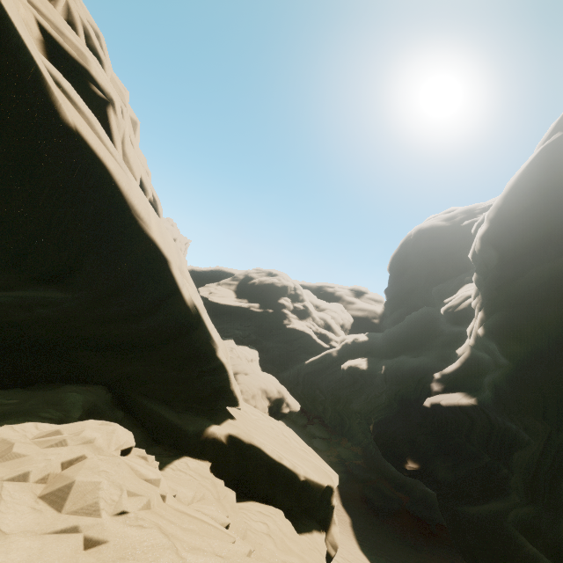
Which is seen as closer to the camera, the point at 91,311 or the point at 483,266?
the point at 91,311

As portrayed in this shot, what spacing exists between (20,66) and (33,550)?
23.1ft

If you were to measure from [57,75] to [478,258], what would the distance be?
107 feet

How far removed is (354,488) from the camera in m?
31.1

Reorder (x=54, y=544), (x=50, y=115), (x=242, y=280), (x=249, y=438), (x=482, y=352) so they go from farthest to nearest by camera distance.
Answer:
(x=242, y=280) → (x=482, y=352) → (x=249, y=438) → (x=50, y=115) → (x=54, y=544)

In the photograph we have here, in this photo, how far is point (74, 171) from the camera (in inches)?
231

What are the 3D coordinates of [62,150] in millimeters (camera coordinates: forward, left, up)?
(5672, 4422, 2632)

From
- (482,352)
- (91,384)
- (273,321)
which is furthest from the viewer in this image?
(273,321)

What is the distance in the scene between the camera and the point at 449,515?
20.7m

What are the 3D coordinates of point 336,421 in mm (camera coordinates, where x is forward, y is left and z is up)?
(45688, -8923, -22772)

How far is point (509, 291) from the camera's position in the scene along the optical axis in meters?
21.2

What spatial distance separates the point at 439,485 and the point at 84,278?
94.8 feet

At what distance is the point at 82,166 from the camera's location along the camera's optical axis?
19.5 ft

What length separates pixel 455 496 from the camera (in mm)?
21625

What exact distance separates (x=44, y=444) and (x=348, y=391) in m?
46.2

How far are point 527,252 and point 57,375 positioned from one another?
28.6 metres

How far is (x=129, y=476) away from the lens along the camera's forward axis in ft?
11.8

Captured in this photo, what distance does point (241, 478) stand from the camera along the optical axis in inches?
368

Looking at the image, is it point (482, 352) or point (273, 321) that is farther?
point (273, 321)

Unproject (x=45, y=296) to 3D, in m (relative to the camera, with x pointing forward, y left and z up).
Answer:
(6.67, 5.60, -0.36)

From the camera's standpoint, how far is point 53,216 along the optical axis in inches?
225

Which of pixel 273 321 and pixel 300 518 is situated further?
pixel 273 321

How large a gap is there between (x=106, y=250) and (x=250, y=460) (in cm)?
802
